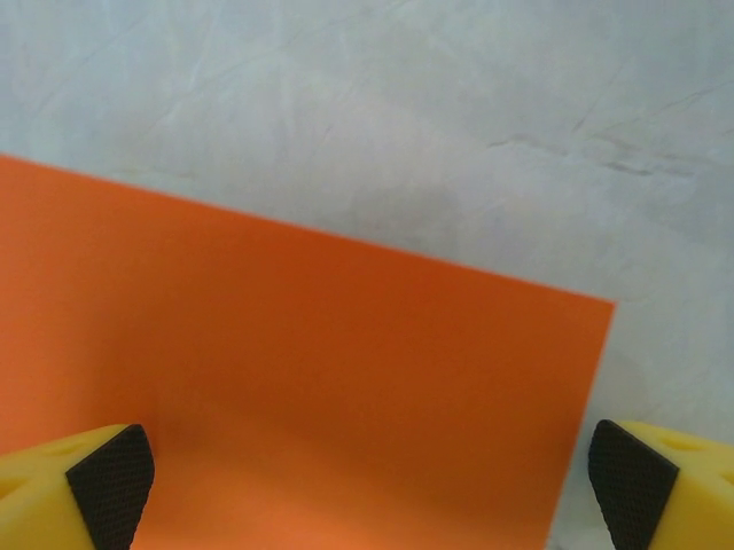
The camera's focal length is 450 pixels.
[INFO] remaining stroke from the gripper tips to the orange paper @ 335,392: 0.6 cm
